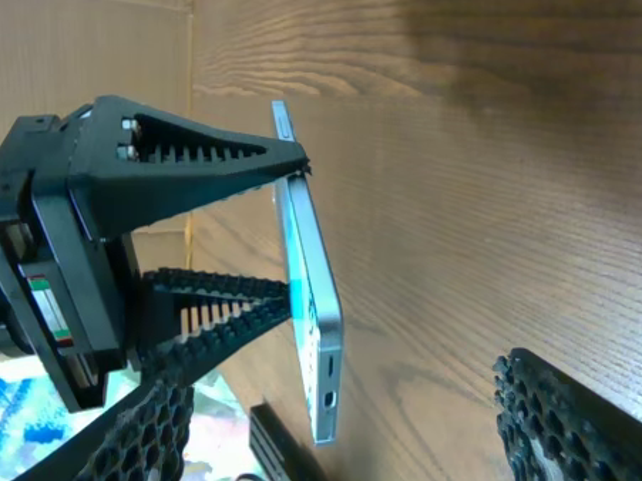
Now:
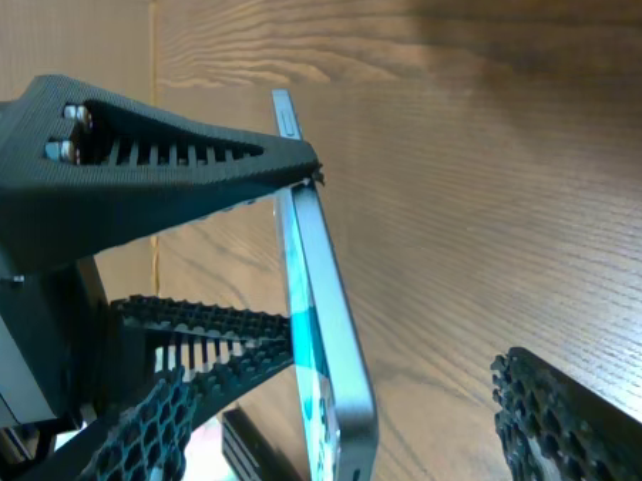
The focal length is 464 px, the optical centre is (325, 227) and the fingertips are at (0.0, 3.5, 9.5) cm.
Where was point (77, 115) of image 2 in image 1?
[131, 127]
